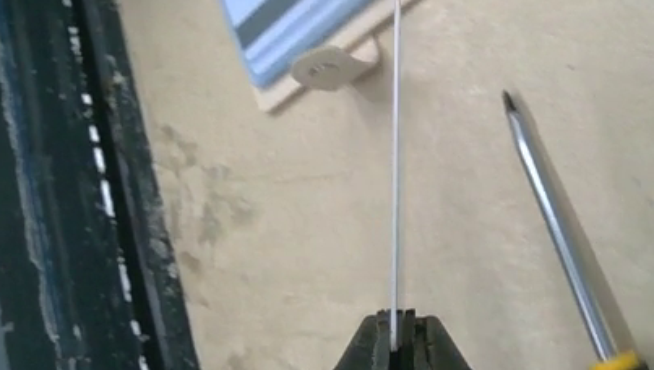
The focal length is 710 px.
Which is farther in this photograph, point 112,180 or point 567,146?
point 112,180

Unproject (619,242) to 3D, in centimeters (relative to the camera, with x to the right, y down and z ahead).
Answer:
(9.9, 2.0, 22.9)

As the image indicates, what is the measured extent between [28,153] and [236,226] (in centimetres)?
16.0

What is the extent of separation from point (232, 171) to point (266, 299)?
2.44 inches

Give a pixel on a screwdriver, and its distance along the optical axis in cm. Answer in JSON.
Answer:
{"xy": [565, 247], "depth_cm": 23.4}

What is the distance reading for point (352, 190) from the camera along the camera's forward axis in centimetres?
29.7

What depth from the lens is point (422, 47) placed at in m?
0.275

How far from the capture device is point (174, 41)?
362 mm

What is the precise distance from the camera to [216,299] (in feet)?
1.137

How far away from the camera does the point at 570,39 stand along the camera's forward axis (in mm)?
239

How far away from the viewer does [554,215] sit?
23.7 centimetres

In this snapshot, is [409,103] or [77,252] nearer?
[409,103]

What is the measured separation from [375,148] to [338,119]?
0.023 meters

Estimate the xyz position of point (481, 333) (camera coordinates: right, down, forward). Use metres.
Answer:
(0.058, 0.056, 0.261)

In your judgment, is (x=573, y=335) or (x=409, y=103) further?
(x=409, y=103)

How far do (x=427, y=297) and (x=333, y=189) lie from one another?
6.2 cm

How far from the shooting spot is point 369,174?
11.47 inches

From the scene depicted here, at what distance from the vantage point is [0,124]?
0.442 meters
